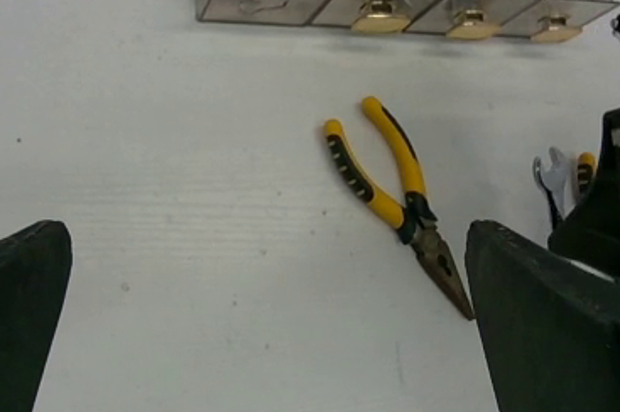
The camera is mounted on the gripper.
The distance from the fingertips to the pliers seen at column 413, row 220 is 30.1 centimeters.
Along the tool axis, the wrench seen at column 551, row 178 sits beyond the tool tip by 23.0 centimeters.
The lateral offset of the wrench seen at column 551, row 178 from the gripper fingertips is 20.8 centimeters right.
